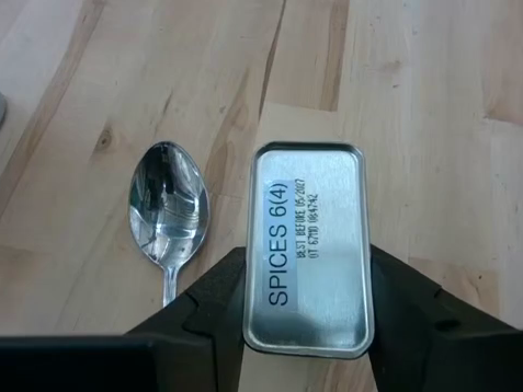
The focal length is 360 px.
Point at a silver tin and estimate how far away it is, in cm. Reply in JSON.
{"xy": [309, 310], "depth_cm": 8.6}
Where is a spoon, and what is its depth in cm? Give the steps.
Pixel: (168, 199)
Edges: (129, 223), (207, 223)
Size in pixels = 207 - 129 = 78 px
Actual size: about 3.7 cm
Depth = focal length * actual size / size in pixels = 360 * 3.7 / 78 = 17.1 cm
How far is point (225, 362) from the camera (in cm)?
7.1
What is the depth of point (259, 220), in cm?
9.5
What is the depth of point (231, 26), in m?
0.233
